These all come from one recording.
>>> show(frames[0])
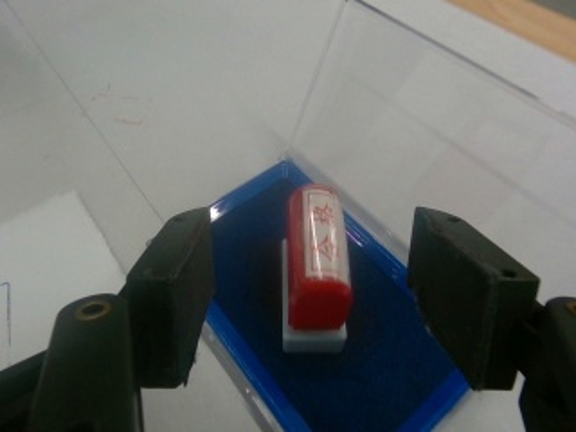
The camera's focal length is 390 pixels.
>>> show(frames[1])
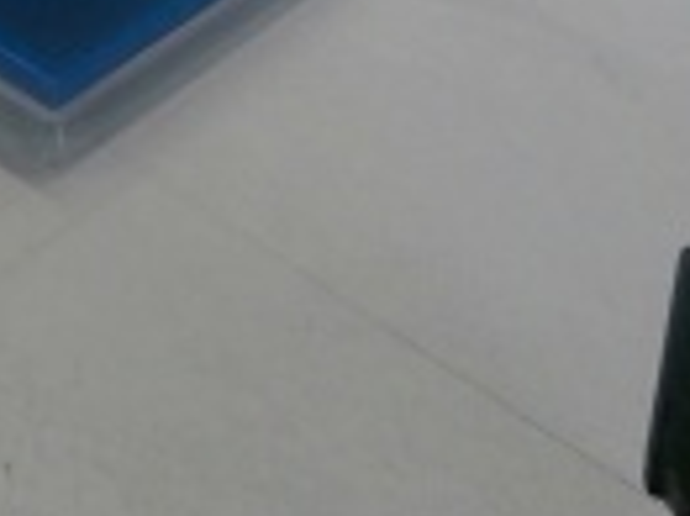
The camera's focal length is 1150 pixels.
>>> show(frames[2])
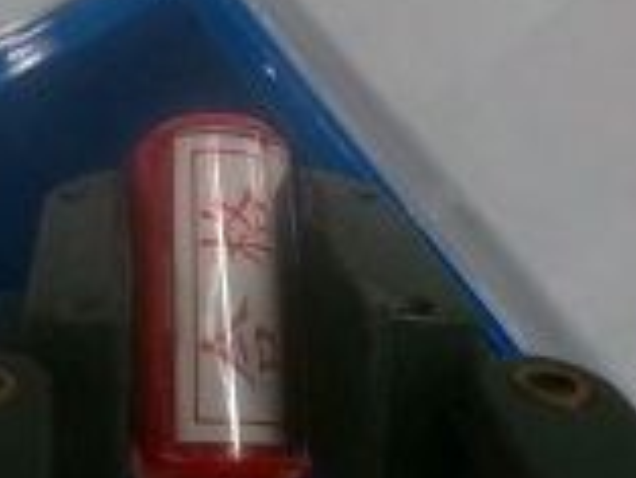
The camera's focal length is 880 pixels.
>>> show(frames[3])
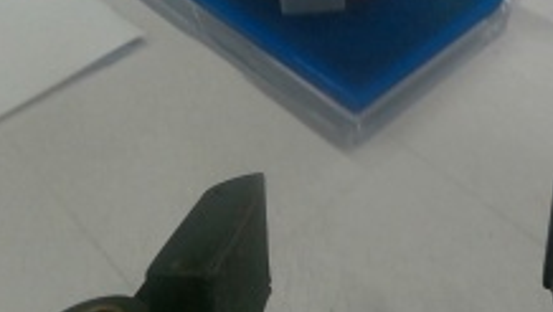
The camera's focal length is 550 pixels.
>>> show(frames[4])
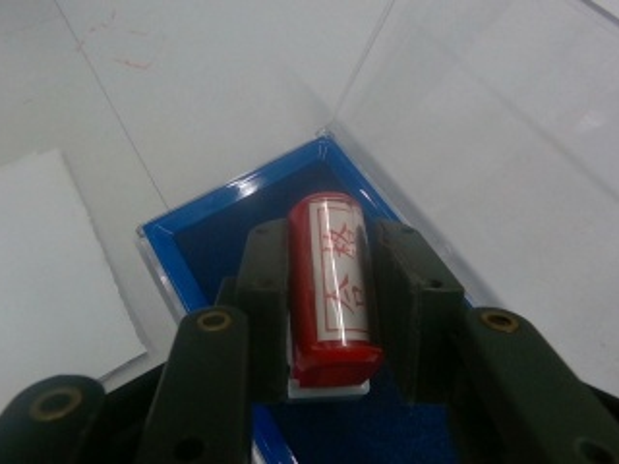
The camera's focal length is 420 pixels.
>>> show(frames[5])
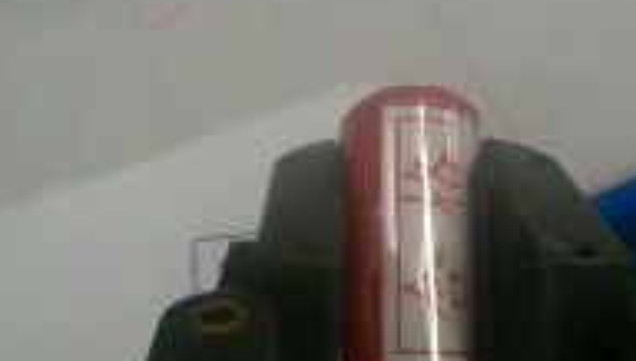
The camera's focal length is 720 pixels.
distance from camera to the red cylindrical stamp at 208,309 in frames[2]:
4 inches
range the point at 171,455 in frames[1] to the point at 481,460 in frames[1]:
2 inches
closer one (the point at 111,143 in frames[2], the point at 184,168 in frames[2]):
the point at 184,168 in frames[2]
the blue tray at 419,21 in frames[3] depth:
8 inches
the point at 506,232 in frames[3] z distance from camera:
6 inches
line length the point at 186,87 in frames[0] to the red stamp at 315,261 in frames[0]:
8 inches
